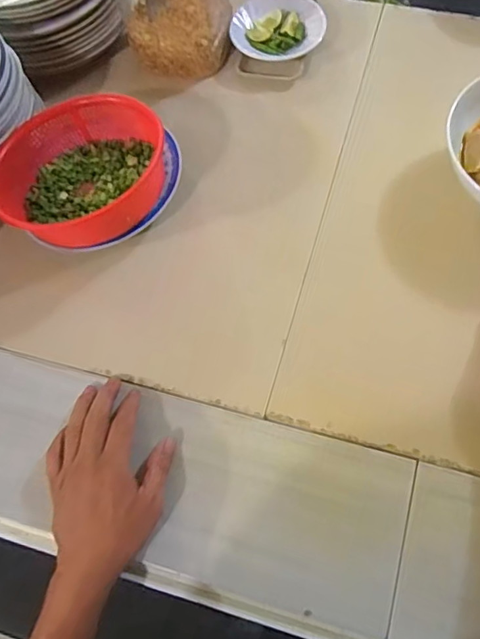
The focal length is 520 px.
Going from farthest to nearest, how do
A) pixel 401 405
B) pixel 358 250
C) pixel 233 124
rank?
pixel 233 124 → pixel 358 250 → pixel 401 405

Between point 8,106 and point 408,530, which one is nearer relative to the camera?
point 408,530

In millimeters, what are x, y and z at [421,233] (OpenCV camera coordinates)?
(199, -95, 549)

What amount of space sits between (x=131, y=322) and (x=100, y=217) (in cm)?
11.5

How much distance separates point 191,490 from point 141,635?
0.42 metres

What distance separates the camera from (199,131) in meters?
0.67

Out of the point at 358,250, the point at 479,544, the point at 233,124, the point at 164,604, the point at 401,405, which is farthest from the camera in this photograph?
the point at 164,604

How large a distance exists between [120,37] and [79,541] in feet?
2.06

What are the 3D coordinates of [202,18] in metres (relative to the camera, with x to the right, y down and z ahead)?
(-0.045, -0.379, 0.648)

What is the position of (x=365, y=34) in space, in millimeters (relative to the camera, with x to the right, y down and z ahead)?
(170, -384, 672)

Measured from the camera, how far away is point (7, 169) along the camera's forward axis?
0.61 meters

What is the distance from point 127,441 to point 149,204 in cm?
24.4

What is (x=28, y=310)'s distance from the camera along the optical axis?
23.76 inches

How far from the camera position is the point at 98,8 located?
0.69 m

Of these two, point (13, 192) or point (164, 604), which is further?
point (164, 604)

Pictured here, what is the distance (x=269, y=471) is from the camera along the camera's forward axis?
49.7cm

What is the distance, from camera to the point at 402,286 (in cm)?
56.0

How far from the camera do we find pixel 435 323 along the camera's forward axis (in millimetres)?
534

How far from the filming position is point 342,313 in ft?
1.81

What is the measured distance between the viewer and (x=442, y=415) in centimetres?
49.1

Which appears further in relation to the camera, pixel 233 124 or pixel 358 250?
pixel 233 124

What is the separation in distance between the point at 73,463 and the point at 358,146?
465mm

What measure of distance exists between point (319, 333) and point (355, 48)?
1.313 ft
